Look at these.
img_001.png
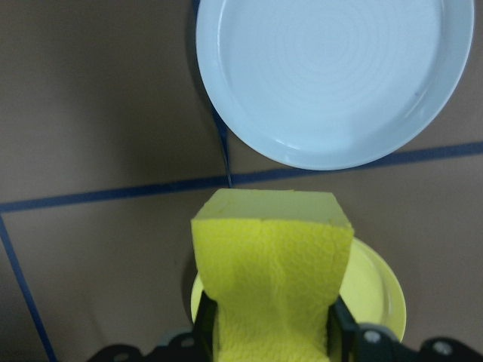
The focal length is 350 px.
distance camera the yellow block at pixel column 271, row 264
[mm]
136

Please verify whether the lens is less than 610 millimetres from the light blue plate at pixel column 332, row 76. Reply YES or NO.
YES.

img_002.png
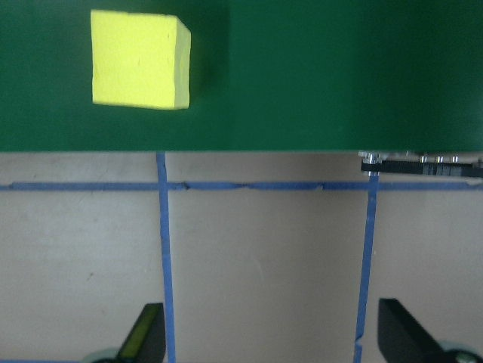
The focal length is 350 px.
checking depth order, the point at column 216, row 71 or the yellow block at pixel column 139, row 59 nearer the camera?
yellow block at pixel column 139, row 59

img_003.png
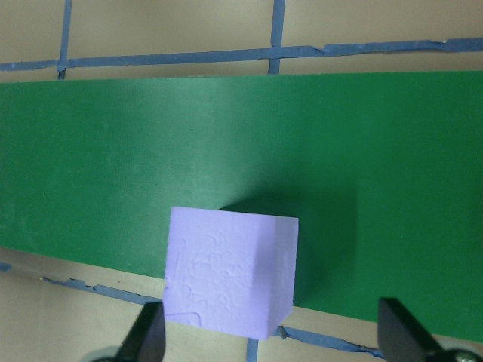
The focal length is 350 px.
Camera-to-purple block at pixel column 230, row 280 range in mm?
176

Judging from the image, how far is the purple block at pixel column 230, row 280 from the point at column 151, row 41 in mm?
266

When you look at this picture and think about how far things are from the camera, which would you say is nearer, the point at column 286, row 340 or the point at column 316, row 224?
point at column 316, row 224

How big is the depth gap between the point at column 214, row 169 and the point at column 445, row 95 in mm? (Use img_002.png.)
90

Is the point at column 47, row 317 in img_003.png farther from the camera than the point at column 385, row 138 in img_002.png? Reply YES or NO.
YES.

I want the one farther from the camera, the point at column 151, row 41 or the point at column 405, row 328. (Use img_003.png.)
point at column 151, row 41

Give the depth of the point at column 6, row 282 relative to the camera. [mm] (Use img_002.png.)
432

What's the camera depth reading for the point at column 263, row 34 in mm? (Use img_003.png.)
304

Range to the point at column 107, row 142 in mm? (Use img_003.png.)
278

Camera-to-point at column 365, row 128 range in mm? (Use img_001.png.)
274

